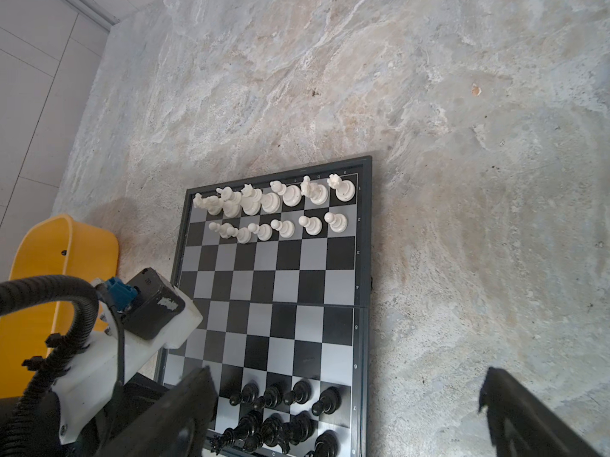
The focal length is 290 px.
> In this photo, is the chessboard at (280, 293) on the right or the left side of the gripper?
Left
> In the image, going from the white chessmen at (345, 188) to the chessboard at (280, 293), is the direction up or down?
Down
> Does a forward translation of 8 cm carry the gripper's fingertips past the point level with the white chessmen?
No
